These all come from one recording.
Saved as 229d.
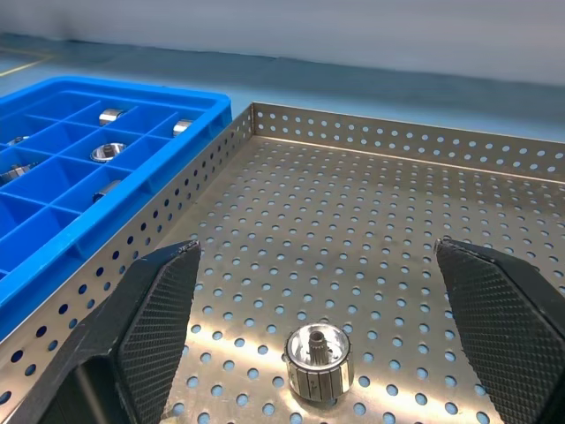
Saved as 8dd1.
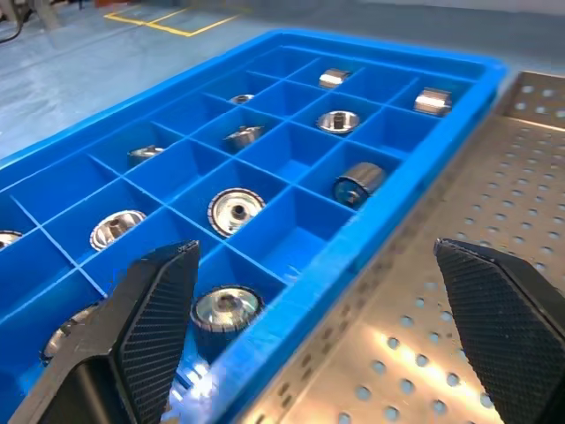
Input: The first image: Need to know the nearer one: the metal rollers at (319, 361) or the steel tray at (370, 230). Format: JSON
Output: {"estimate": "metal rollers"}
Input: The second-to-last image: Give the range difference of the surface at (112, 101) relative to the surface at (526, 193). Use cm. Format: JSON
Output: {"estimate_cm": 7.6}
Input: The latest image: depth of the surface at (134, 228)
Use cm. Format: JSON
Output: {"estimate_cm": 20.1}
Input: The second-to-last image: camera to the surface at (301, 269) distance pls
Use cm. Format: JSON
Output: {"estimate_cm": 26.5}
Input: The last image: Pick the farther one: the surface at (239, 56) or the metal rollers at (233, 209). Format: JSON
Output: {"estimate": "surface at (239, 56)"}
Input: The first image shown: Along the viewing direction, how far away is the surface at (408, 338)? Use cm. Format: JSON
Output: {"estimate_cm": 22.0}
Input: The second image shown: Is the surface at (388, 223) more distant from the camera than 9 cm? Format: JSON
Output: {"estimate": true}
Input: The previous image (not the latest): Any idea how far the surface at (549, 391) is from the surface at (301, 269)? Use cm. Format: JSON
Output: {"estimate_cm": 20.6}
